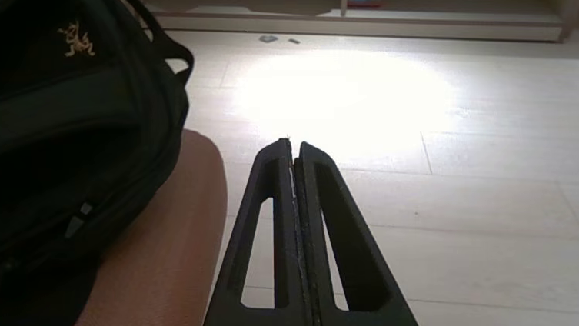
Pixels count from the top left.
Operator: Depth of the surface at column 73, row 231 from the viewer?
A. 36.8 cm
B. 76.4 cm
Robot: A.
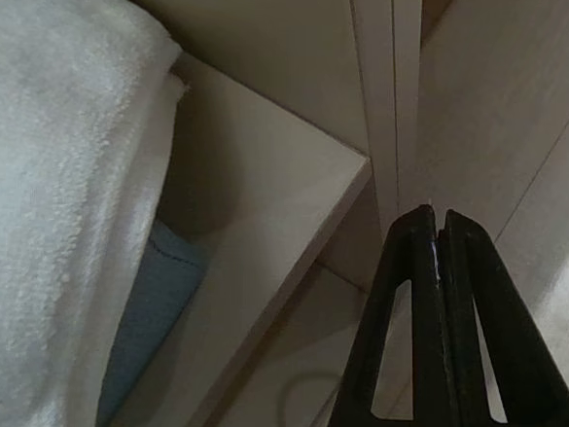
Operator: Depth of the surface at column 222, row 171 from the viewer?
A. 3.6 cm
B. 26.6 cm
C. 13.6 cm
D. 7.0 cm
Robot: B.
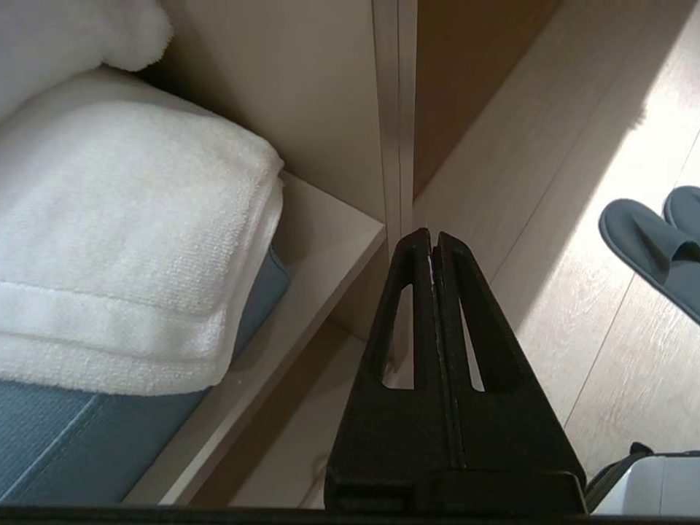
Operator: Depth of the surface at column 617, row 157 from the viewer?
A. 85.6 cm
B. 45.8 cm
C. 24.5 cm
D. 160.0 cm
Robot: A.
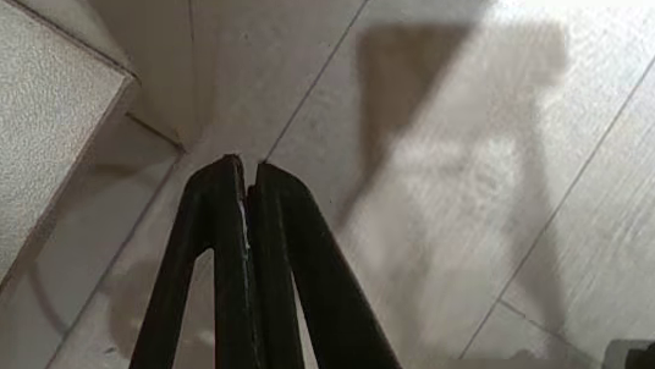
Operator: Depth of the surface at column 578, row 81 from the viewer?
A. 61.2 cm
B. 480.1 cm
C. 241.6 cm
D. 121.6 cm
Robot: A.
